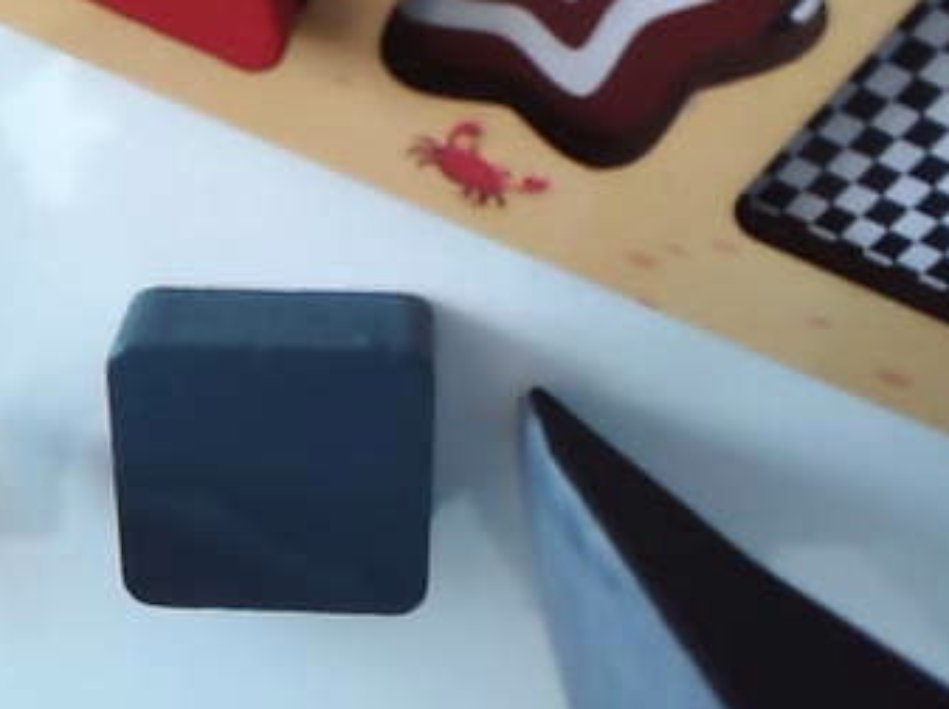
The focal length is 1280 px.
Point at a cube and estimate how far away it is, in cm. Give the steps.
Location: (271, 412)
Opposite edges: (266, 610), (272, 292)
Apparent size = √((272 − 266)² + (610 − 292)²) = 318 px
Physical size ≈ 3.3 cm
Depth = focal length × physical size ÷ apparent size = 1280 × 3.3 ÷ 318 = 13.3 cm
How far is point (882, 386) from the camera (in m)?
0.122
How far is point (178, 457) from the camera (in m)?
0.123
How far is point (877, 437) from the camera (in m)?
0.131
